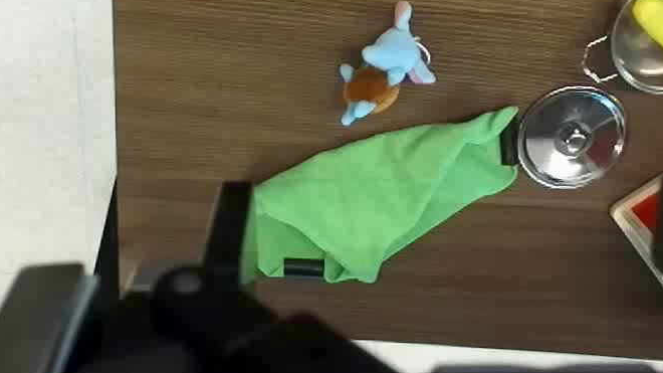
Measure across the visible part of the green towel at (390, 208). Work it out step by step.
True span ≈ 10.9 cm
Edge pixels: (369, 138), (403, 248)
Span in pixels = sqrt((403 - 369)^2 + (248 - 138)^2) = 115 px
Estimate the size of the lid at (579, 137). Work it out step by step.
True span ≈ 9.6 cm
Edge pixels: (518, 137), (625, 137)
Span in pixels = 625 - 518 = 107 px
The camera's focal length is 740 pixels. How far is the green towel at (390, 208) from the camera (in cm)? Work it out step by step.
Depth = focal length * true span / span in pixels = 740 * 10.9 / 115 = 70.1 cm
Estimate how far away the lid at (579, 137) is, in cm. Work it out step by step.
Depth = focal length * true span / span in pixels = 740 * 9.6 / 107 = 66.4 cm
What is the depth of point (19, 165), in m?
1.511
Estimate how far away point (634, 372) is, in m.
0.098
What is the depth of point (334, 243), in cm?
67.7
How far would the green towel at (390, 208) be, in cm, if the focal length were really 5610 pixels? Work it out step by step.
Depth = focal length * true span / span in pixels = 5610 * 10.9 / 115 = 531.7 cm
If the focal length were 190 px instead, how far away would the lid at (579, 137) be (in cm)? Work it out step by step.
Depth = focal length * true span / span in pixels = 190 * 9.6 / 107 = 17.0 cm
